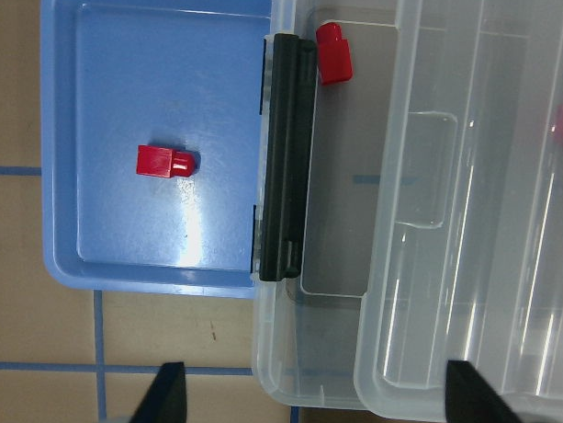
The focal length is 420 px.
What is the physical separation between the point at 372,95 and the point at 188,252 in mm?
274

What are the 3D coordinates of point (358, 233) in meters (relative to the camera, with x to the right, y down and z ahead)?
(0.089, 0.025, 0.490)

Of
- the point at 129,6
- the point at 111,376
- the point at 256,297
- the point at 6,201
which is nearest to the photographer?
the point at 256,297

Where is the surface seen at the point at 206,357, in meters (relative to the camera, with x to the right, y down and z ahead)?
(-0.091, 0.176, 0.516)

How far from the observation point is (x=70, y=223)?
0.482 meters

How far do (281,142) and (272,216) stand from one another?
54 millimetres

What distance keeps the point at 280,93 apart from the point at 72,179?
11.71 inches

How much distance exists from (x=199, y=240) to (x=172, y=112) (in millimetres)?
147

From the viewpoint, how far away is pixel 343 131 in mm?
472

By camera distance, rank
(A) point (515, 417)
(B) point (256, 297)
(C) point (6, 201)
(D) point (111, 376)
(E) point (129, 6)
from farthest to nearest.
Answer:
(D) point (111, 376)
(C) point (6, 201)
(E) point (129, 6)
(B) point (256, 297)
(A) point (515, 417)

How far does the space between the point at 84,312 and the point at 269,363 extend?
28.3 cm

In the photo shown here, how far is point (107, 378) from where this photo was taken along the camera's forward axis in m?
0.520

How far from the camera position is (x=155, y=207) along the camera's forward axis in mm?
489

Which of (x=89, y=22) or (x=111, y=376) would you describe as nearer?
(x=89, y=22)

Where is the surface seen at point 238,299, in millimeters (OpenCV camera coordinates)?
(-51, 104, 505)

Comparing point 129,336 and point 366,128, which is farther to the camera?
point 129,336

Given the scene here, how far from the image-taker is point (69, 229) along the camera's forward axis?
48.3cm

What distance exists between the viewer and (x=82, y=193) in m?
0.486

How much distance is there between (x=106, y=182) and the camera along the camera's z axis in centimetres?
48.4

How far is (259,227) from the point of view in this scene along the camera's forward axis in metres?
0.323

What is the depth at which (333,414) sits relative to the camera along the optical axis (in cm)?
52.6

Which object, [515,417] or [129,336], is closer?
[515,417]

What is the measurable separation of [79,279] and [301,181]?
11.97 inches
